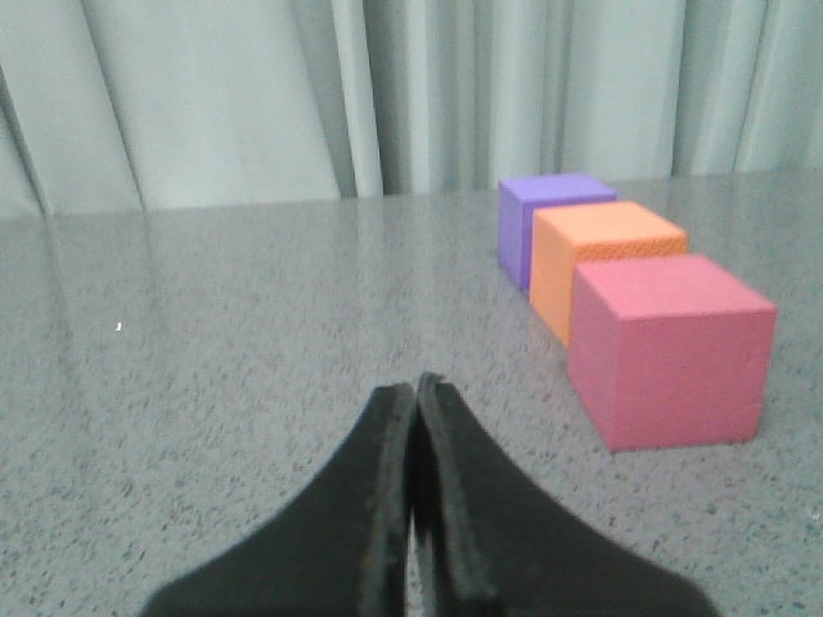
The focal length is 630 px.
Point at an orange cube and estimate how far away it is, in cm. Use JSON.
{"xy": [612, 230], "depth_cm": 32.6}
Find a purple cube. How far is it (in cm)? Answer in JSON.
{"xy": [521, 196], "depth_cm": 40.2}
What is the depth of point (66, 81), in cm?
59.0
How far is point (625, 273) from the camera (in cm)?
27.5
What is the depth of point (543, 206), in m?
0.39
